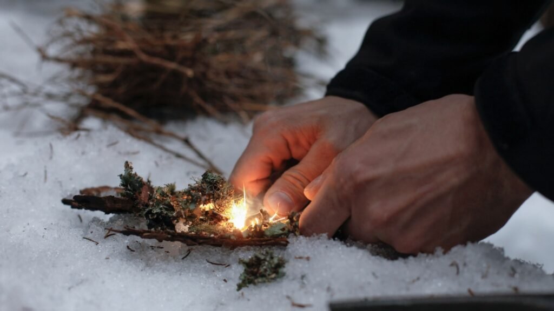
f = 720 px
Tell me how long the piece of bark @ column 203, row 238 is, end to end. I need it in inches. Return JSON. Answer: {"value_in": 3.7}
